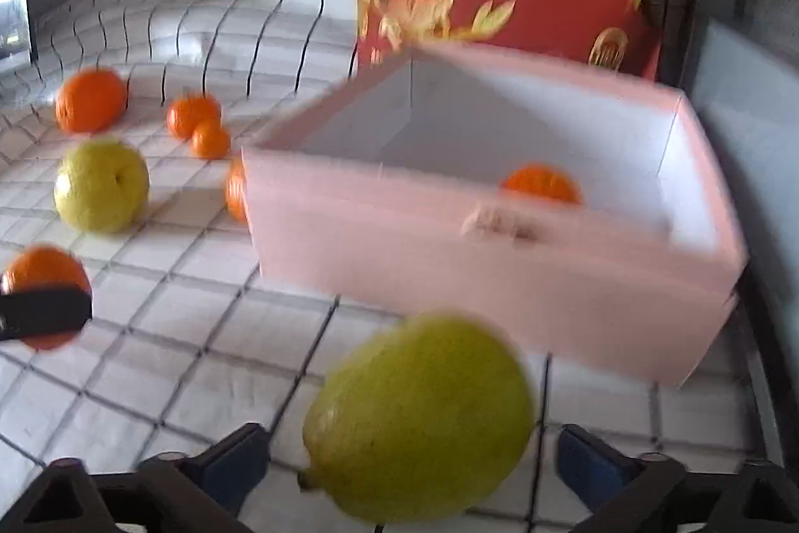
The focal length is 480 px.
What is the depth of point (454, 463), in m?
0.107
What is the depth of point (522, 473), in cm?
15.7
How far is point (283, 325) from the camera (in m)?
0.205
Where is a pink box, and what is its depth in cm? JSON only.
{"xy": [469, 274], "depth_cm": 17.7}
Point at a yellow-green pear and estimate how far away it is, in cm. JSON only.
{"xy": [421, 418], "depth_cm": 10.5}
